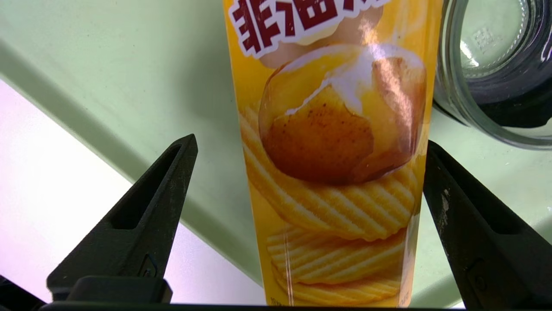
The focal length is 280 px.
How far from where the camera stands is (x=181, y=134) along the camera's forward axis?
0.15m

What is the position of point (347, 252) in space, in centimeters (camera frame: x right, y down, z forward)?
(2.3, 3.2, 9.4)

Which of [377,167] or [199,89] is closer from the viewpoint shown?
[377,167]

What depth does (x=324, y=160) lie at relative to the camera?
0.08 meters

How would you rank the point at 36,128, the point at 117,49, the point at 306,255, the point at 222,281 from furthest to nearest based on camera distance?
the point at 222,281 → the point at 36,128 → the point at 117,49 → the point at 306,255

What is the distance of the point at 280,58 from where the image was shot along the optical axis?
7.4 cm

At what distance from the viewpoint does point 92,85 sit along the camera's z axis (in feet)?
0.46

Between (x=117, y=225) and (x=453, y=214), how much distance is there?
98 mm

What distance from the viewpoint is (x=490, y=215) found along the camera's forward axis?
0.255 ft

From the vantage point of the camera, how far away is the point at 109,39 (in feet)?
0.43

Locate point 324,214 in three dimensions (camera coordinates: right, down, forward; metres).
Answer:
(0.015, 0.018, 0.090)

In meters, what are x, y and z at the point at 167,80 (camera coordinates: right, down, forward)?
(-0.054, -0.037, 0.136)

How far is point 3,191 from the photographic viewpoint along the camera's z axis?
0.17 m

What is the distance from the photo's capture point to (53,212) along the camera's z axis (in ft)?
0.56

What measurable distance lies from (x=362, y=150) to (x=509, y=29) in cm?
10.2

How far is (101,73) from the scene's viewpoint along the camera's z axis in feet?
0.45

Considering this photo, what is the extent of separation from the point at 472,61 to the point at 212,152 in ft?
0.43

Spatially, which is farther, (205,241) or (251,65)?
(205,241)

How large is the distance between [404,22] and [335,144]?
3.5cm

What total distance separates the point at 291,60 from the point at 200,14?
0.245 feet

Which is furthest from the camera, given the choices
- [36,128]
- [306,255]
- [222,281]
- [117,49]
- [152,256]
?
[222,281]

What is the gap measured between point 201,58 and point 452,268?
0.13 metres

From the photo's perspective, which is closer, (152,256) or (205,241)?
(152,256)
